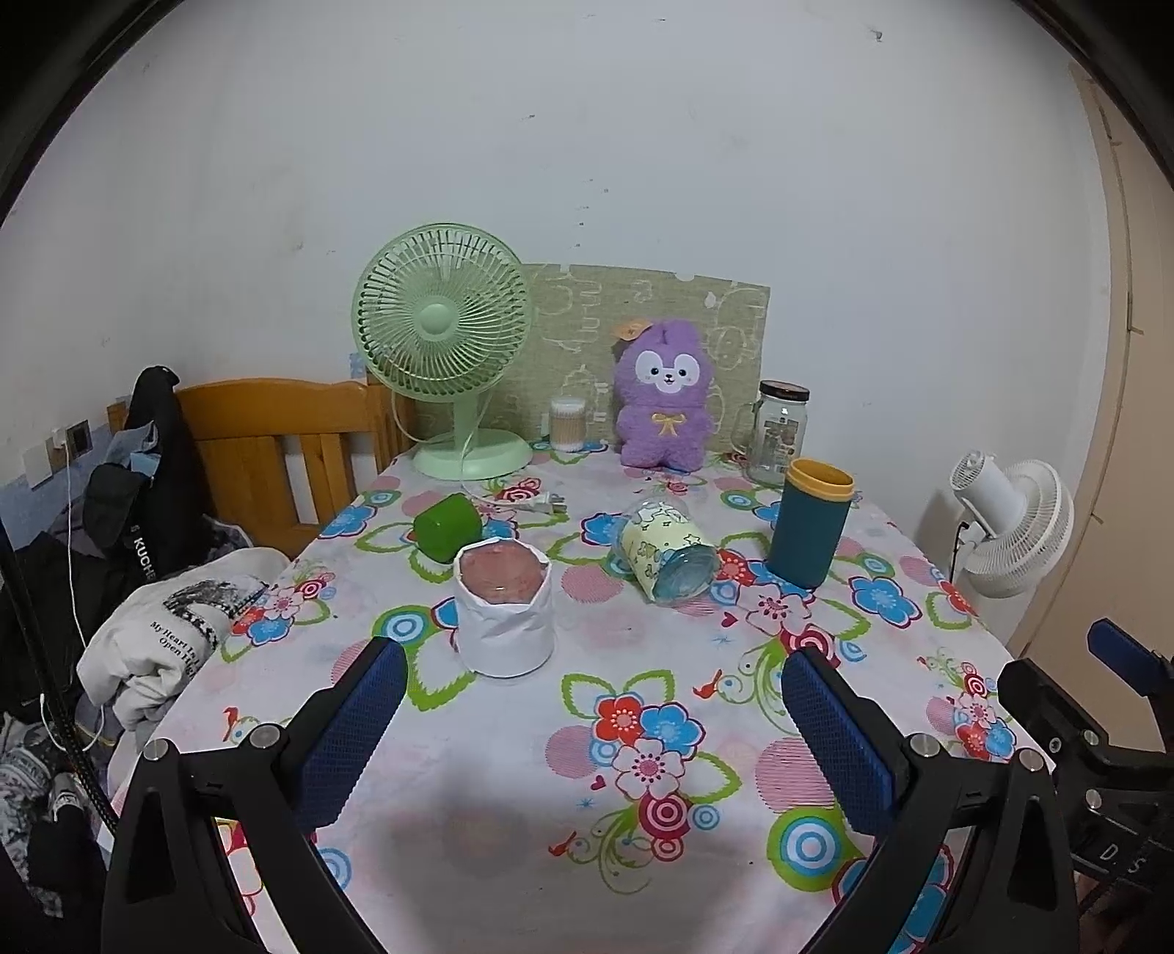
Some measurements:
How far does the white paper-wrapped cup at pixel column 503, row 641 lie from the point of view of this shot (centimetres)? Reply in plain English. From the viewpoint of this photo, the white paper-wrapped cup at pixel column 503, row 641 is 27 centimetres away.
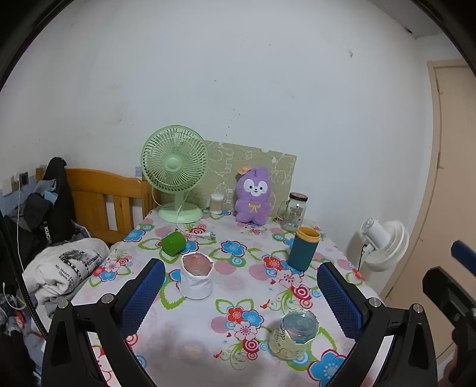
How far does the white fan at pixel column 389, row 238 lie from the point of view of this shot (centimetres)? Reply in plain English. From the viewpoint of this photo, the white fan at pixel column 389, row 238 is 68 centimetres away.
